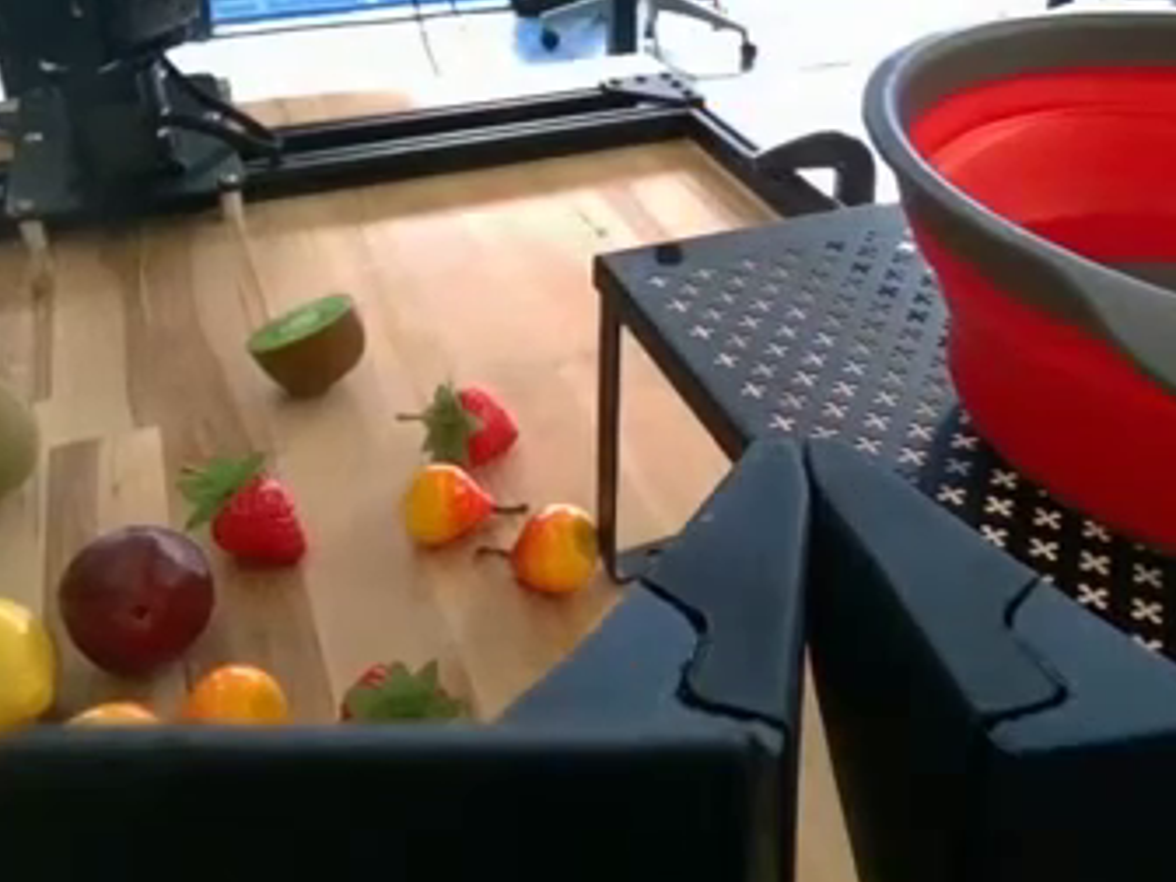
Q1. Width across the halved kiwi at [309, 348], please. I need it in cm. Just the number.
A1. 4.5

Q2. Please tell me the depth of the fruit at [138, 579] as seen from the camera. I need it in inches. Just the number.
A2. 14.5

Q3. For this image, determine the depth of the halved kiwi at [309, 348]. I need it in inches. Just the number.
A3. 20.0

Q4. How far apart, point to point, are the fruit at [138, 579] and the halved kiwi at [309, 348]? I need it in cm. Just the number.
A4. 15.5

